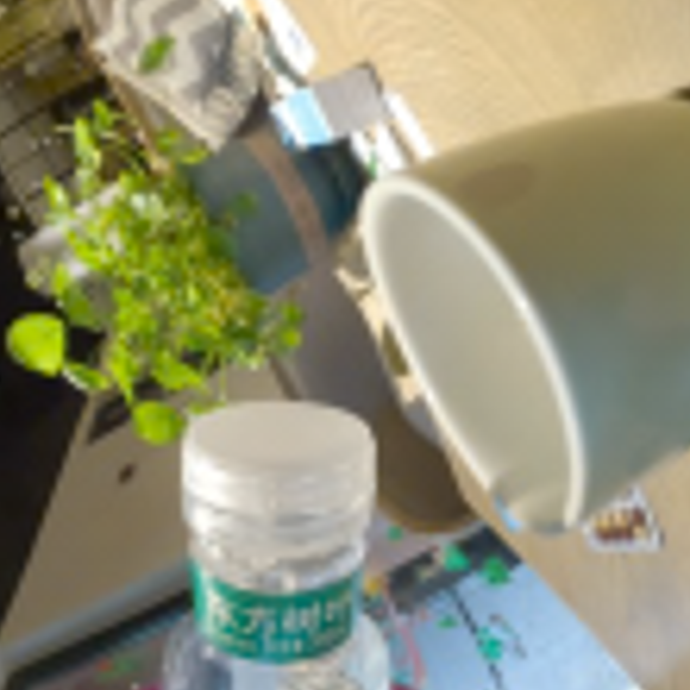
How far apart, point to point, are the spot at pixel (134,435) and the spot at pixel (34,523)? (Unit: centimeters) 95.1 centimeters.
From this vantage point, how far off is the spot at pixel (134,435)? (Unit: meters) 3.223 meters.
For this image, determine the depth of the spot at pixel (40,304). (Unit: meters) 5.096 meters.
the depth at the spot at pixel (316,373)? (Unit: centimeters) 146.8 centimeters.
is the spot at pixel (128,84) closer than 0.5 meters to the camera No.
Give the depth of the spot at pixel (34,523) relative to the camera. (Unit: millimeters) 3074 millimeters.
